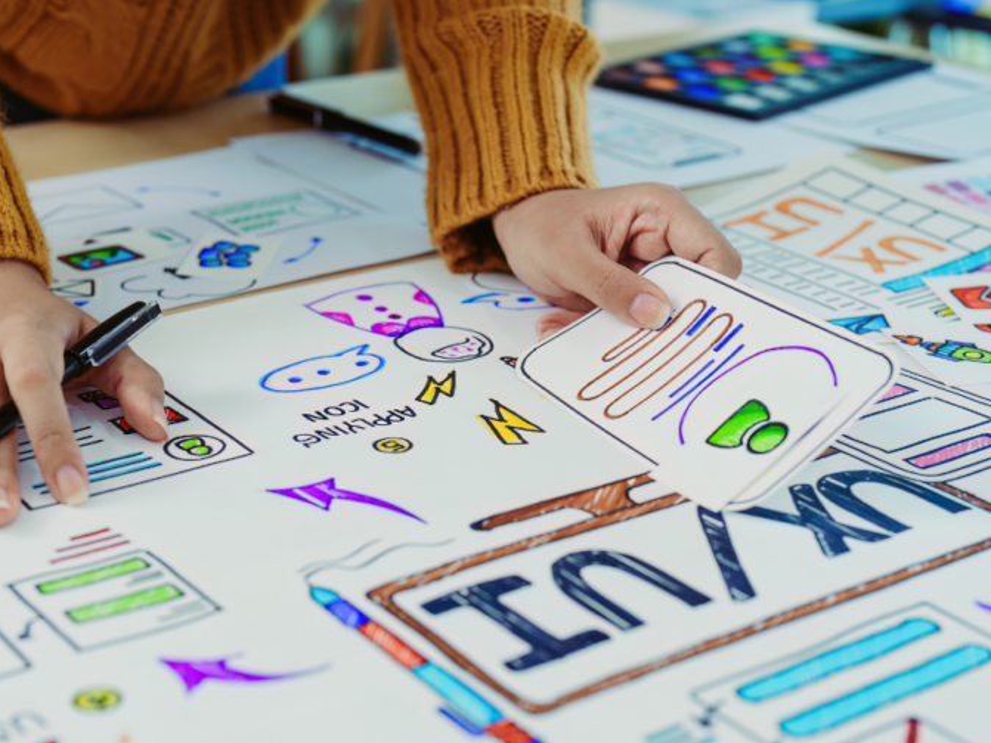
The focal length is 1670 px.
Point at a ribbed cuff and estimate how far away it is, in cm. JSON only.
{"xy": [501, 120], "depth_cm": 91.3}
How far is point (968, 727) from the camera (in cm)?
58.1
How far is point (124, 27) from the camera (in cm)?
105.7
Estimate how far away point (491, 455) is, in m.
0.710
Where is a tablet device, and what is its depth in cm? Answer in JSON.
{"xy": [756, 74], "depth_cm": 123.9}
